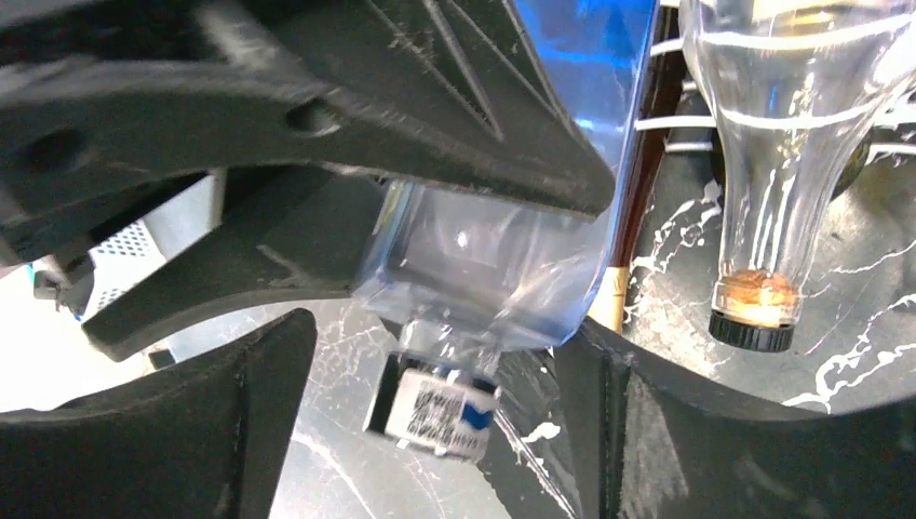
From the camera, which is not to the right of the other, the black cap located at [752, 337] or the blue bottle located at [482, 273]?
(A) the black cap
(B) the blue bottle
B
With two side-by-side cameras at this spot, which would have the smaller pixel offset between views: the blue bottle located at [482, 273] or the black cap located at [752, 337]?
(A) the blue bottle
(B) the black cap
B
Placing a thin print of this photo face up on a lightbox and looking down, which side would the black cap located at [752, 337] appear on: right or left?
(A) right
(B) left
A
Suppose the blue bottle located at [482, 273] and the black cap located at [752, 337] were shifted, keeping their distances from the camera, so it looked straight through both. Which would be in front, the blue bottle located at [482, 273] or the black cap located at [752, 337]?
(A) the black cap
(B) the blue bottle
B
